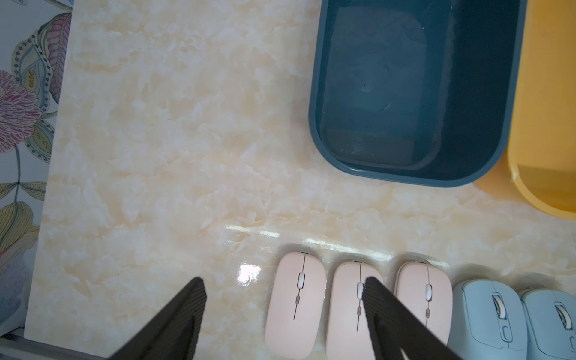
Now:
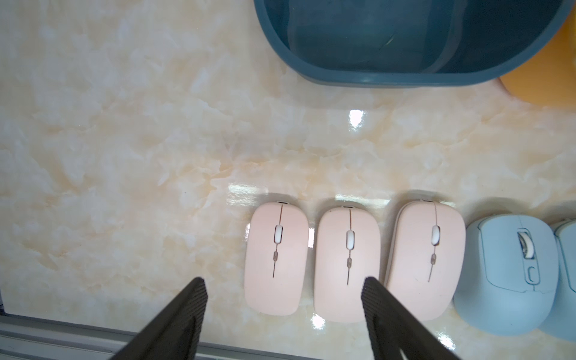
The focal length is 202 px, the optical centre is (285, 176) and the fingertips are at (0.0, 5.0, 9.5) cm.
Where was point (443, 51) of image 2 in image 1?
[428, 155]
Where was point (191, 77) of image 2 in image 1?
[242, 148]
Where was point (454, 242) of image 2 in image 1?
[444, 300]
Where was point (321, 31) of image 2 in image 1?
[342, 128]
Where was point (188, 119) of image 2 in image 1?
[236, 178]
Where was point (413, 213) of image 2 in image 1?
[410, 272]
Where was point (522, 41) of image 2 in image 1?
[477, 165]
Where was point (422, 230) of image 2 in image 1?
[418, 287]
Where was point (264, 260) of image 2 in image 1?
[287, 303]
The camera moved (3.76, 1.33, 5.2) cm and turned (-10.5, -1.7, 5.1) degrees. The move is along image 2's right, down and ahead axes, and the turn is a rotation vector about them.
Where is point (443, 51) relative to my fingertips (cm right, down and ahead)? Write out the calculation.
Match in image 1: (428, 155)
Lens distortion: small, but non-square pixels can throw off triangulation
Depth by eye ≈ 15.9 cm
Right of the camera ≈ 12.5 cm
Down from the camera ≈ -9.2 cm
From the fingertips = (right, down, depth) − fingertips = (12.5, -9.2, 15.9) − (0.0, 5.0, 9.5) = (12.5, -14.2, 6.4) cm
Would the fingertips close on that exact spot? no
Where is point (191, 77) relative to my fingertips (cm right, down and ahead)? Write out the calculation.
Match in image 1: (242, 148)
Lens distortion: small
Without the rotation = (242, 148) rotated by (10.5, 1.7, -5.1) degrees = (242, 113)
Disparity in x = 242 − 191 = 51 px
Pixels from centre = 242 − 285 = -43 px
Depth = (focal length × move right − pixels from centre × move ahead) / disparity = (202 × 3.76 − (-43) × 5.2) / 51 = (759.52 − (-223.6)) / 51 = 983.12 / 51 = 19.3 cm
Right of the camera ≈ -9.0 cm
Down from the camera ≈ -8.8 cm
From the fingertips = (right, down, depth) − fingertips = (-9.0, -8.8, 19.3) − (0.0, 5.0, 9.5) = (-9.0, -13.8, 9.8) cm
Would the fingertips close on that exact spot? no
